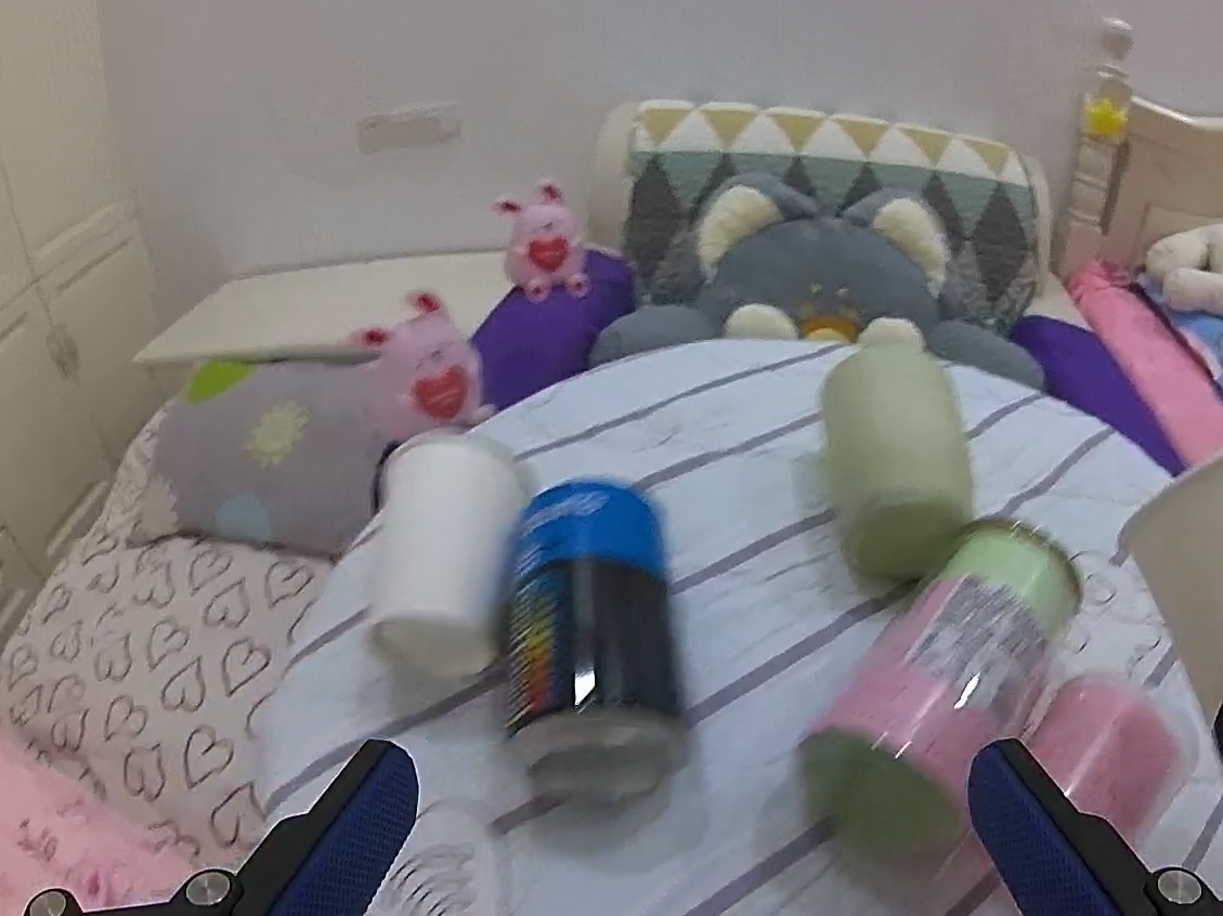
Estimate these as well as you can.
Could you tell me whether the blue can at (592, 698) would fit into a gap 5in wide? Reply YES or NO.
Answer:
YES
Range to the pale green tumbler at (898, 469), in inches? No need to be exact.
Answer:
11
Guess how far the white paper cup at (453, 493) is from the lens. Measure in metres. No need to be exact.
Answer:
0.26
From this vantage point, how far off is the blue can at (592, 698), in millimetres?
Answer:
202
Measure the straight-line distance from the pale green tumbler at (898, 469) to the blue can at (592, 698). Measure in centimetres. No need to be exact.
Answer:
17
